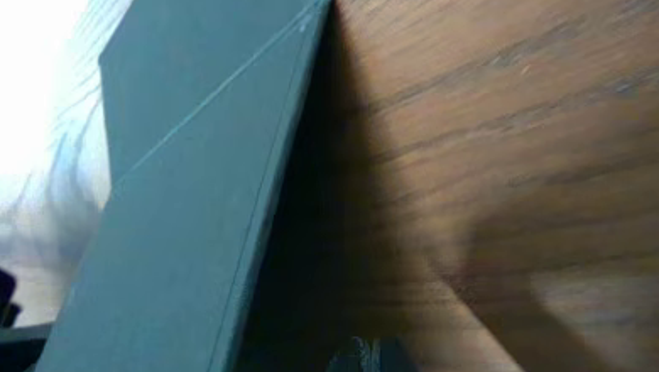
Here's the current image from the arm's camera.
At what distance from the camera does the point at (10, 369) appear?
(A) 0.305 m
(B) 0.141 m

(A)

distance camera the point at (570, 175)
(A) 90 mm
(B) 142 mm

(A)

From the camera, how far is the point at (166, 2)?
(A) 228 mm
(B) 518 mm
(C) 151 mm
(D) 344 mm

(A)

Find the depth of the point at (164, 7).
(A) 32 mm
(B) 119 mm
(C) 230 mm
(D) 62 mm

(C)

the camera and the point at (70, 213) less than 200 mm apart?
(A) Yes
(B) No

(B)

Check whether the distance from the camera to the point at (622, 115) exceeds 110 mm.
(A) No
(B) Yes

(A)

